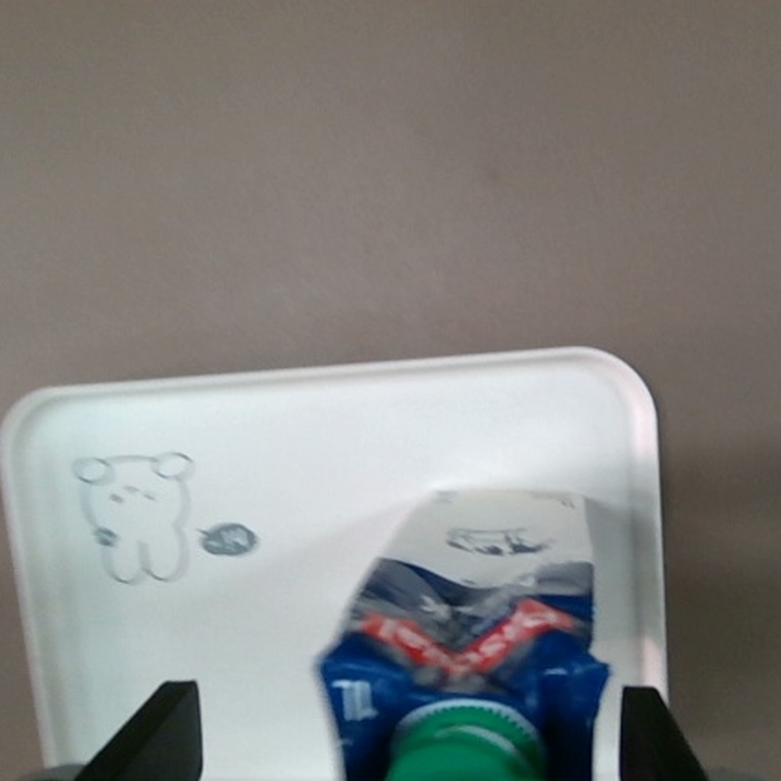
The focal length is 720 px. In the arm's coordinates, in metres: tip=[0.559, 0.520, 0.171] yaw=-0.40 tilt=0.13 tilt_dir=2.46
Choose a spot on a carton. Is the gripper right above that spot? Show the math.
Carton: pixel (470, 710)
Where the gripper would land: (418, 704)
Error right in the image ≈ 0.014 m
Error up in the image ≈ 0.009 m
Image right, in the arm's axes = (cos(yaw), sin(yaw)) = (cos(-0.40), sin(-0.40)) = (0.921, -0.389)
Image up, in the arm's axes = (-sin(yaw), cos(yaw)) = (0.389, 0.921)
Move = error right × image right + error up × image up = 0.014 × (0.921, -0.389) + 0.009 × (0.389, 0.921) = (0.016, 0.003) m
Goal = tip + move = (0.559, 0.520) + (0.016, 0.003) = (0.575, 0.523) m
Length of the move = √(0.016² + 0.003²) = 0.016 m
Lined up (within 0.02 m)? 0.016 < 0.02, so yes
